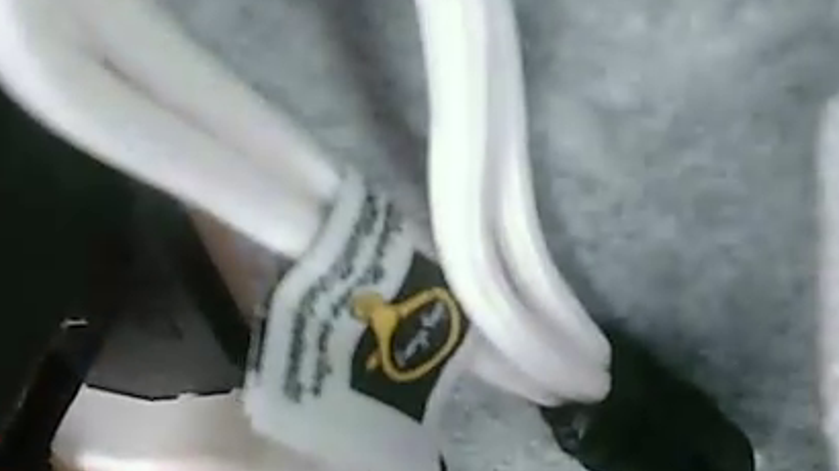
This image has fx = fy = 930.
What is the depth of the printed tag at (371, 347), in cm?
9.5
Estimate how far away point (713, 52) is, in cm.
7.5
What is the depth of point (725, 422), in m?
0.12
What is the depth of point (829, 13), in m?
0.07
